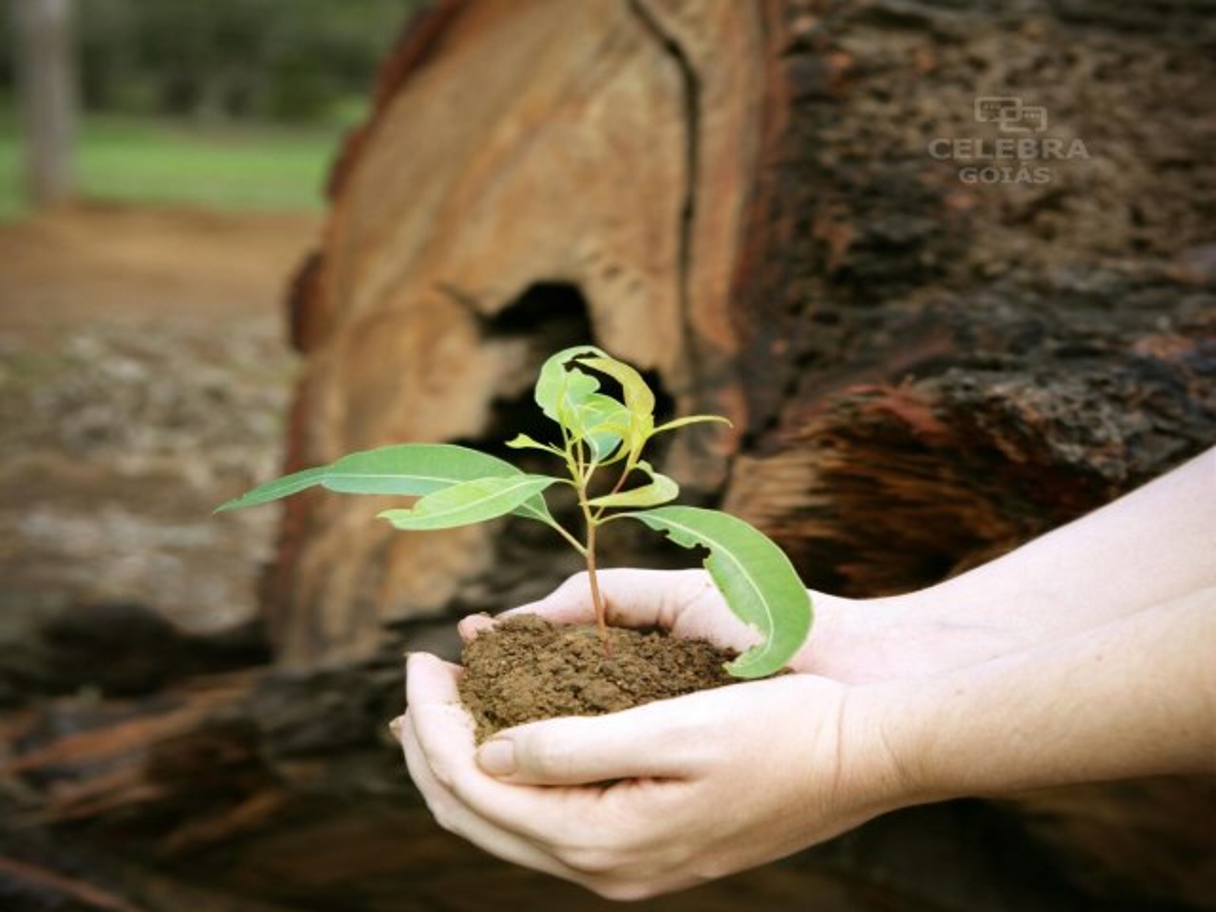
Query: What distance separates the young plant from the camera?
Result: ~69.8cm
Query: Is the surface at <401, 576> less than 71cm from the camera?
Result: no
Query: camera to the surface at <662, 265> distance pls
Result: ~96.1cm
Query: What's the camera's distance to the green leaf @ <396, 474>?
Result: ~70.0cm
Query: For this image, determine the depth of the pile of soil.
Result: ~69.1cm
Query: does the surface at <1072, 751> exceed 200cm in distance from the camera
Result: no
